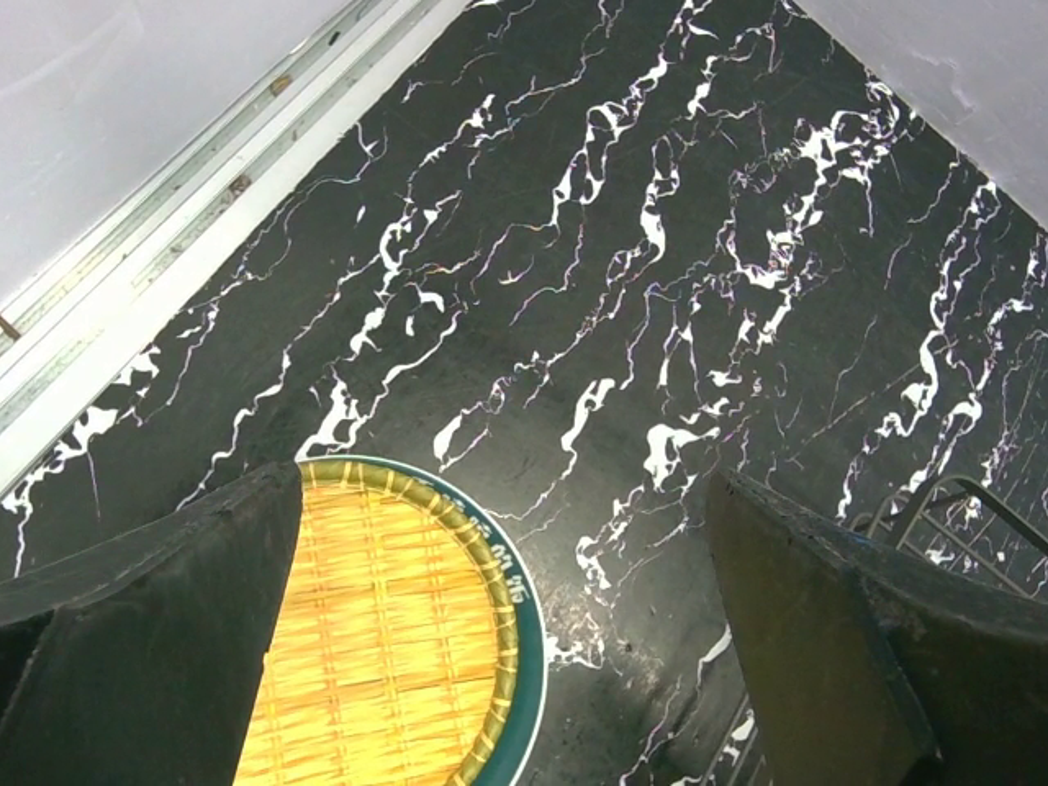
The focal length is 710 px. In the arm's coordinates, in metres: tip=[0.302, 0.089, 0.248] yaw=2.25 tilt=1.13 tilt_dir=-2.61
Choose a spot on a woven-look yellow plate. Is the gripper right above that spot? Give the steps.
Woven-look yellow plate: at (392, 664)
Going straight down, the gripper lands at: (380, 529)
Error right in the picture ≈ 0.010 m
Error up in the picture ≈ -0.063 m
Picture right, in the arm's axes = (cos(yaw), sin(yaw)) = (cos(2.25), sin(2.25)) = (-0.628, 0.778)
Picture up, in the arm's axes = (-sin(yaw), cos(yaw)) = (-0.778, -0.628)
Move = error right · picture right + error up · picture up = 0.010 · (-0.628, 0.778) + (-0.063) · (-0.778, -0.628) = (0.043, 0.047) m
Target = tip + move = (0.302, 0.089) + (0.043, 0.047) = (0.345, 0.136) m
Distance to move = √(0.043² + 0.047²) = 0.064 m
Lined up (within 0.02 m)? 0.064 ≥ 0.02, so no
